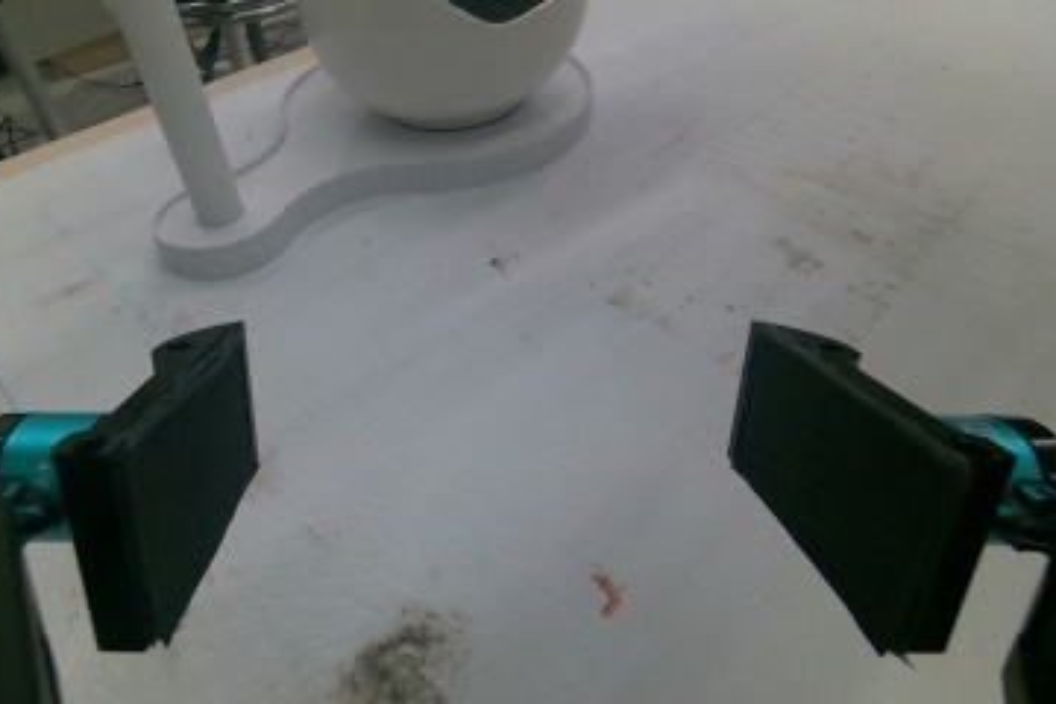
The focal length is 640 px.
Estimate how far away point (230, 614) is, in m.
0.163
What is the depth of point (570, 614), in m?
0.157
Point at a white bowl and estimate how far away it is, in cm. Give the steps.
Pixel: (438, 66)
Edge pixels: (324, 64), (555, 64)
Size in pixels = 555 − 324 = 231 px
Actual size ≈ 10.5 cm
Distance = focal length × actual size / size in pixels = 640 × 10.5 / 231 = 29.1 cm
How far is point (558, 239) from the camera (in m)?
0.269
